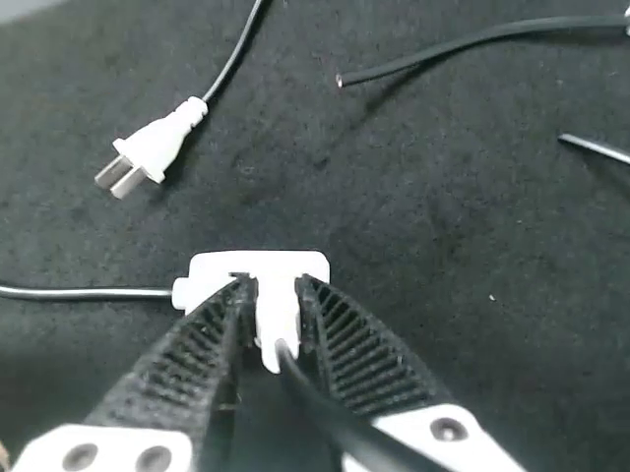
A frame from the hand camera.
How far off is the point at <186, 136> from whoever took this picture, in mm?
188 millimeters
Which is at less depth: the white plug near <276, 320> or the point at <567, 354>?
the white plug near <276, 320>
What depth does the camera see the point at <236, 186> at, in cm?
18.0 centimeters
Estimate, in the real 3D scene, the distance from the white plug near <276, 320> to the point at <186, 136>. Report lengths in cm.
10.2 centimeters
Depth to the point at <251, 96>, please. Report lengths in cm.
19.0 centimeters
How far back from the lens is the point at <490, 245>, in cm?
16.6 centimeters
